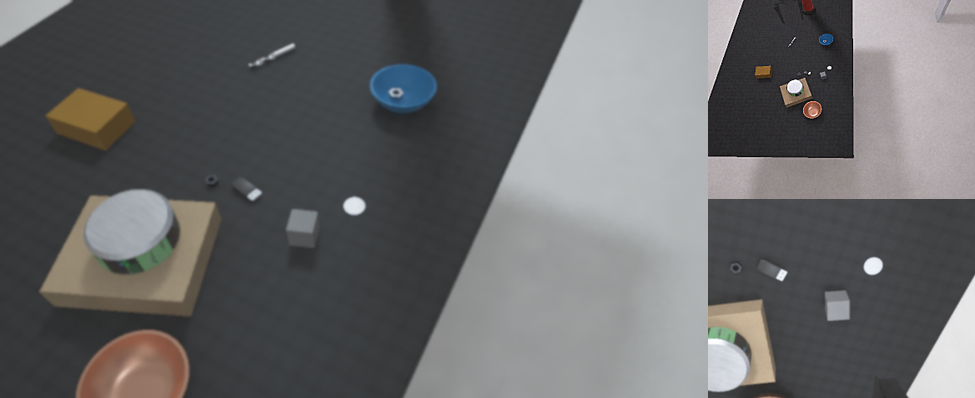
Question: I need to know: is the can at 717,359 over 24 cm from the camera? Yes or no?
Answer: Yes.

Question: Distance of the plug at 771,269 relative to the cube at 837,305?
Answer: 9.5 cm.

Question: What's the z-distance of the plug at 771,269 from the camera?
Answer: 40.6 cm.

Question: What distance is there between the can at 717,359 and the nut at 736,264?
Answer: 12.1 cm.

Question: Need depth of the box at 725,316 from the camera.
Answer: 40.1 cm.

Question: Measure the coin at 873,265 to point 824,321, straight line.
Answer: 10.3 cm.

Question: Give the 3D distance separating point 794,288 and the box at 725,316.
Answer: 9.6 cm.

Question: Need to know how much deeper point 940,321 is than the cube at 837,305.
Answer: 7.0 cm.

